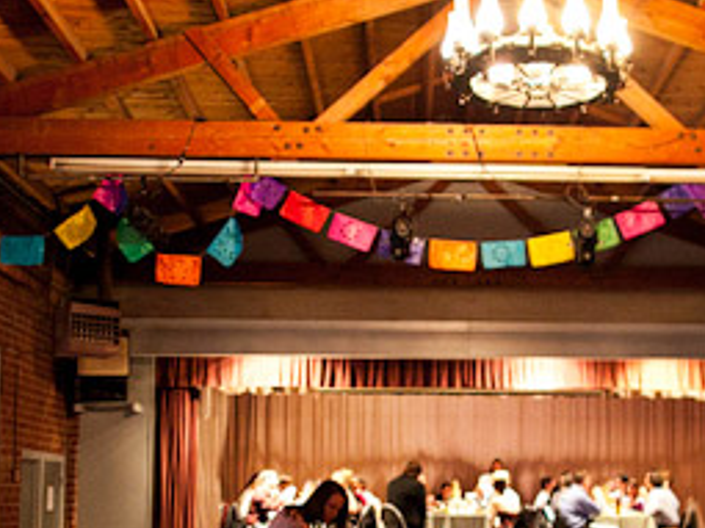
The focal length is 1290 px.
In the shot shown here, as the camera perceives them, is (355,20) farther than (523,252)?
No

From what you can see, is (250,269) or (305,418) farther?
(305,418)

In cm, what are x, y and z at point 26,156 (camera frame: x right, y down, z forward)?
(-194, -63, 800)

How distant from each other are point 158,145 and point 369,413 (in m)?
8.83

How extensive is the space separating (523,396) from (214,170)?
8646 millimetres

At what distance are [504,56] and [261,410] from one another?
10783mm

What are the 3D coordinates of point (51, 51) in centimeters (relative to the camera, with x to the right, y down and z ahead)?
(-187, -131, 839)

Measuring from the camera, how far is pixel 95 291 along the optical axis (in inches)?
517

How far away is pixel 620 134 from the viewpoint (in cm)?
797

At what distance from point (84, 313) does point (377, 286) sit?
287cm

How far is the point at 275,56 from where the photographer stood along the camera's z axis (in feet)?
31.3

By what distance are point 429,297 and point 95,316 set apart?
3.26 metres

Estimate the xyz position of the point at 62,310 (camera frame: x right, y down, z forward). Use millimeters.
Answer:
(-2768, 466, 12613)

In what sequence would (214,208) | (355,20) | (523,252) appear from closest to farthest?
(355,20) < (523,252) < (214,208)

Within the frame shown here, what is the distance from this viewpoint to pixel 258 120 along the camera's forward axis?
26.8 ft

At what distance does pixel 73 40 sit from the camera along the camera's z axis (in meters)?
7.94

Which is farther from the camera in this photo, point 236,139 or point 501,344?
point 501,344

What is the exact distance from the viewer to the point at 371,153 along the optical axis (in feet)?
26.3

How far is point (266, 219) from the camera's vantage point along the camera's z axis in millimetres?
13262

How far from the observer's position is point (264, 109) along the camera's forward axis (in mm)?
8042

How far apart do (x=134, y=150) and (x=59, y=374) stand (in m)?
5.40

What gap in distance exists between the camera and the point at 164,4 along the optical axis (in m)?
7.99

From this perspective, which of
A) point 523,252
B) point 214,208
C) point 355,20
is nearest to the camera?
point 355,20
